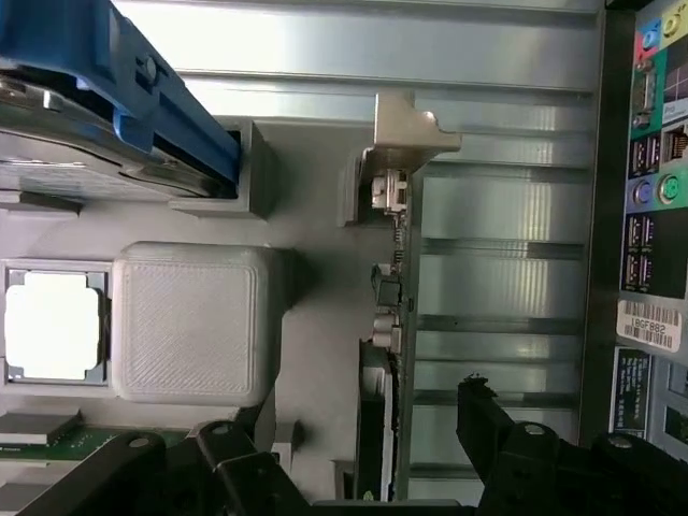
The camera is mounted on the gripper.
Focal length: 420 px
**Where along the depth axis is pixel 273,266, counting from the camera?**
3.1 inches

**Pixel 649,87 is how far from pixel 507,87?**
2.4 inches

**Pixel 558,403 closer than pixel 124,20?**
no

**What's the camera's distance to pixel 649,87?**
7.4 inches

**Can you tell how far pixel 457,46 is from the camera?**
8.4 inches

**Range to pixel 507,87?**
8.4 inches

**Compute the depth of pixel 496,190 in camera coordinates.**
8.5 inches

